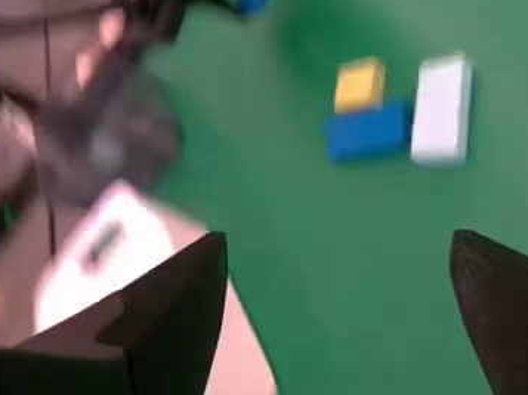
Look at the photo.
Query: Checking: how far is the blue block @ (369, 133) from my camera right now?
Result: 31.1 centimetres.
Query: How much is the width of the yellow block @ (358, 92)?
Result: 3.2 centimetres.
Query: For the log: distance between the blue block @ (369, 133) and the yellow block @ (358, 92)?
Result: 3.4 centimetres.
